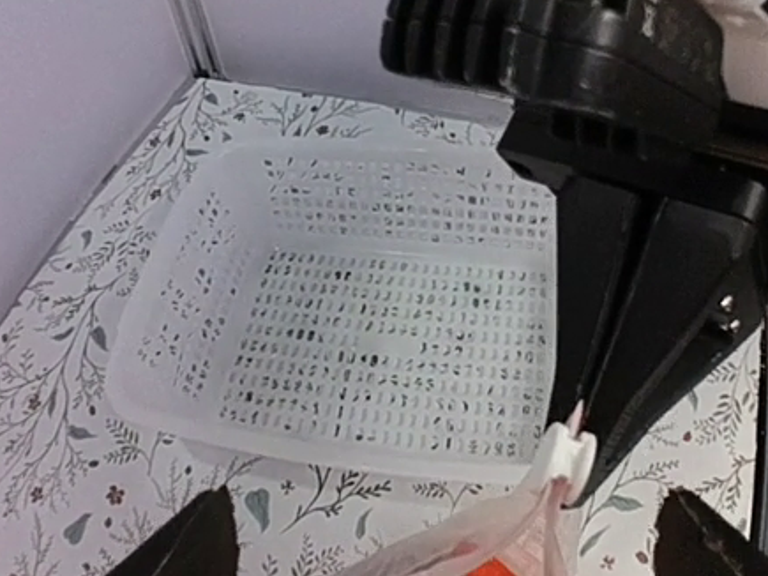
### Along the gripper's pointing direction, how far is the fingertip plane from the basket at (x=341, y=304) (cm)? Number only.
37.0

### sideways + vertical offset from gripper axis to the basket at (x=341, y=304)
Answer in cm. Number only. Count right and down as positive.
(-9.1, 19.8)

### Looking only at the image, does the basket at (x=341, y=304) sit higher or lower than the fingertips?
higher

